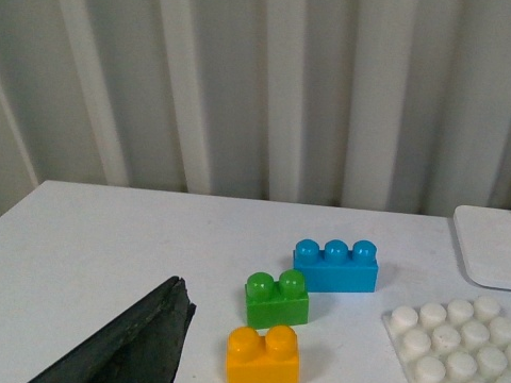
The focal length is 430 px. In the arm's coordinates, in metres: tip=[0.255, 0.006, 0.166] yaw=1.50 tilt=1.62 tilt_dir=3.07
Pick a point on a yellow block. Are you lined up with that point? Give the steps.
Yellow block: pixel (264, 359)
Where the gripper would land if lowered straight down: below the picture
Offset right in the picture ≈ -0.052 m
Offset up in the picture ≈ 0.191 m
Picture right, in the arm's axes = (cos(yaw), sin(yaw)) = (cos(1.50), sin(1.50)) = (0.071, 0.997)
Picture up, in the arm's axes = (-sin(yaw), cos(yaw)) = (-0.997, 0.071)
Move = offset right × picture right + offset up × picture up = -0.052 × (0.071, 0.997) + 0.191 × (-0.997, 0.071) = (-0.194, -0.038) m
Goal = tip + move = (0.255, 0.006) + (-0.194, -0.038) = (0.061, -0.032) m
Length of the move = √((-0.194)² + (-0.038)²) = 0.198 m
Lined up (within 0.02 m)? 0.198 ≥ 0.02, so no
